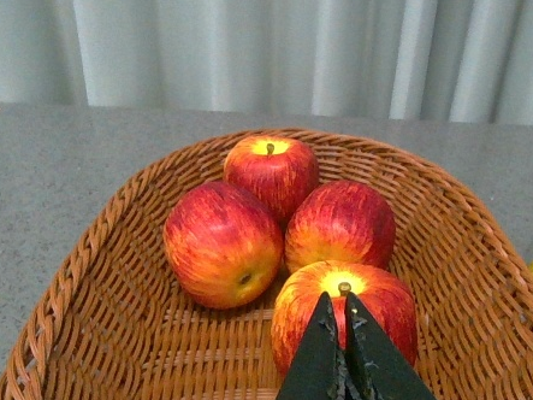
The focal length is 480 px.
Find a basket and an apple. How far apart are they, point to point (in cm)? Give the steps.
Basket: pixel (131, 383), depth ≈ 24.1 cm
Apple: pixel (221, 236), depth ≈ 26.3 cm
Gap in the image plane ≈ 8.4 cm
Depth gap = 26.3 − 24.1 = 2.2 cm
Straight-line distance = √(gap in the image plane² + depth gap²) = √(8.4² + 2.2²) = 8.7 cm
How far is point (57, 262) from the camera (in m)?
0.34
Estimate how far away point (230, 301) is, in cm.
27.8
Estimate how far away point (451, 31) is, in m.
0.59
